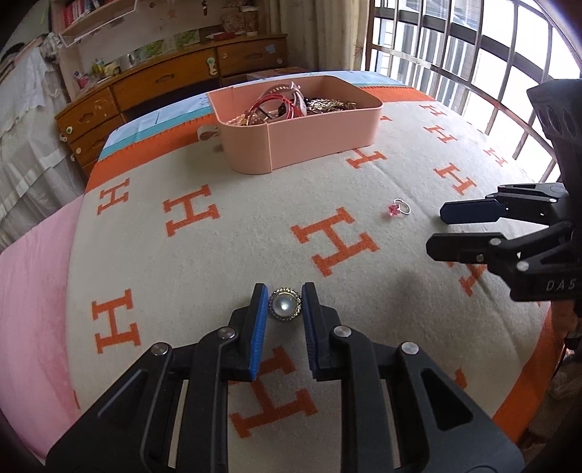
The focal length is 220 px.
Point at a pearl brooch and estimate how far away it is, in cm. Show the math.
Pixel: (284, 303)
Edges: (284, 287), (284, 321)
Size in the image = 321 − 287 = 34 px
Actual size ≈ 2.0 cm
Depth = focal length × actual size ÷ size in the image = 220 × 2.0 ÷ 34 = 12.9 cm
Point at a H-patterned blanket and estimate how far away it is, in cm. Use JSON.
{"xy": [226, 250], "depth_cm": 15.0}
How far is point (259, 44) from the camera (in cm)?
76.4
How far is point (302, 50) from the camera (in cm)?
78.5
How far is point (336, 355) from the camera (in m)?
0.07
